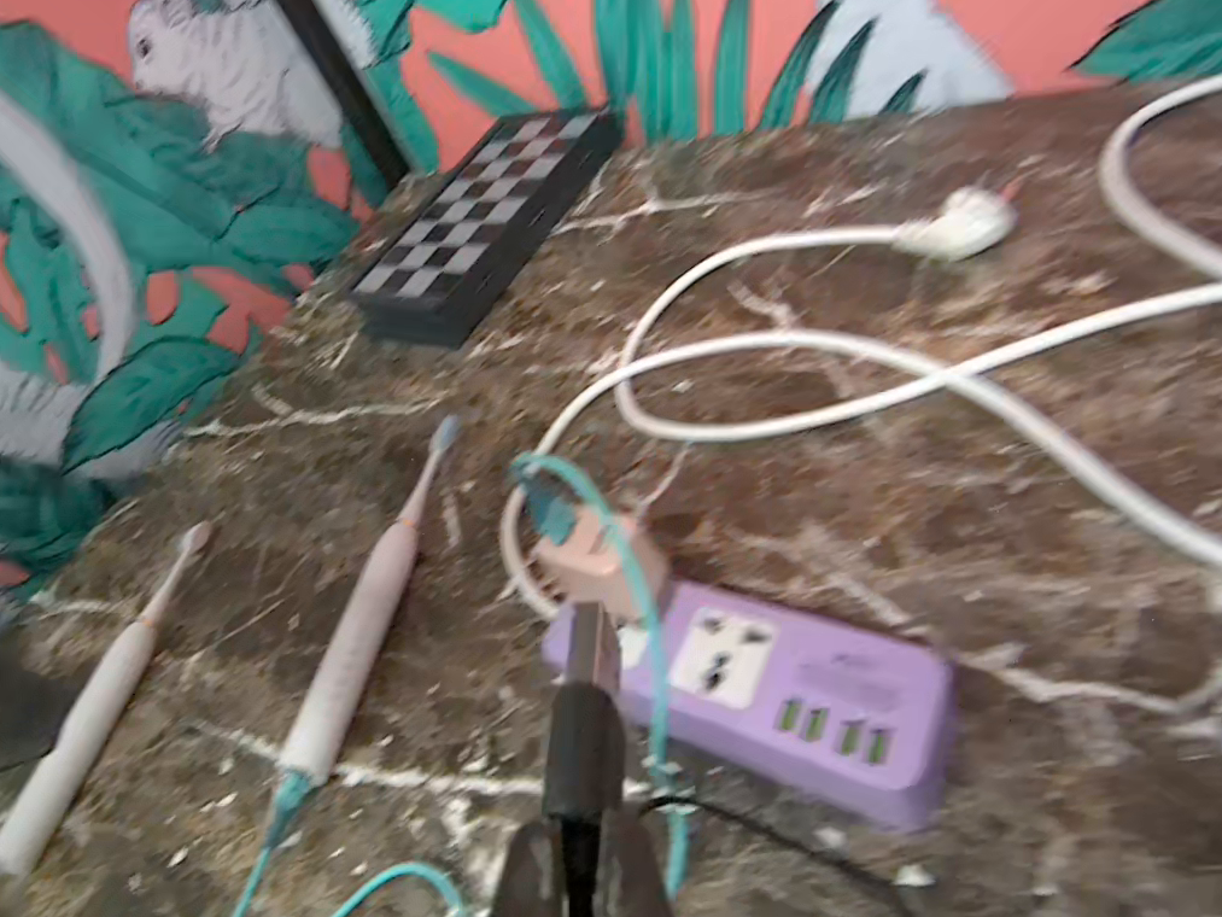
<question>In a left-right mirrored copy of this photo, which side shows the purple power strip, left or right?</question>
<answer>Left.</answer>
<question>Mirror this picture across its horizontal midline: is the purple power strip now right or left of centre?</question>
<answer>Right.</answer>
